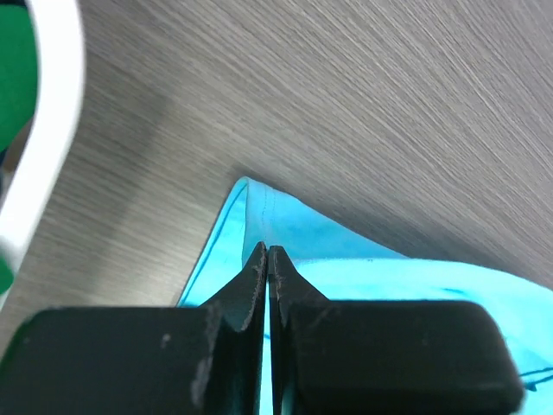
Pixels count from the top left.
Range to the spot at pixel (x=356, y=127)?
About 22.9 centimetres.
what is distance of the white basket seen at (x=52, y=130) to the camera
About 9.5 centimetres.
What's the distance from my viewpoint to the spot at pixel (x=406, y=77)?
About 23.3 centimetres.
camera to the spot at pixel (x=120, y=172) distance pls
About 18.3 centimetres.
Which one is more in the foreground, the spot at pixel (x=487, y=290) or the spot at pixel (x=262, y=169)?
The spot at pixel (x=262, y=169).
